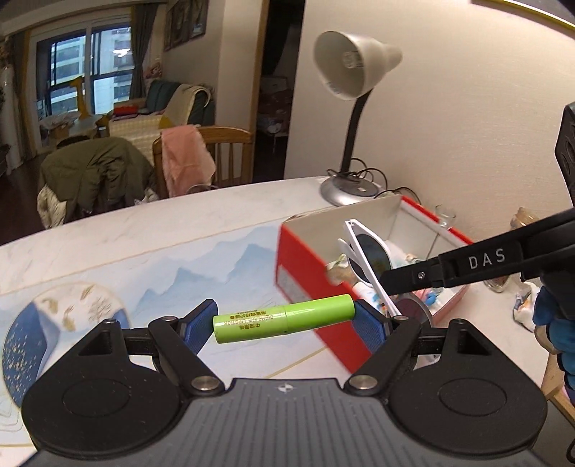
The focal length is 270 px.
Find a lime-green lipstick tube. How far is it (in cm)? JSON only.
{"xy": [282, 320], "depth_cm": 13.6}
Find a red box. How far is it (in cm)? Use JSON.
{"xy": [306, 231], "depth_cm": 38.5}
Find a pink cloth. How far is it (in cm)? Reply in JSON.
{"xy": [188, 164], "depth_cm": 107.3}
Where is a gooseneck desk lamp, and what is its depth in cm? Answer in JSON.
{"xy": [352, 64], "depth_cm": 41.5}
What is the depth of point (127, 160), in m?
0.983
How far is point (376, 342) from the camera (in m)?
0.108
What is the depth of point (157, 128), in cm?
214.8
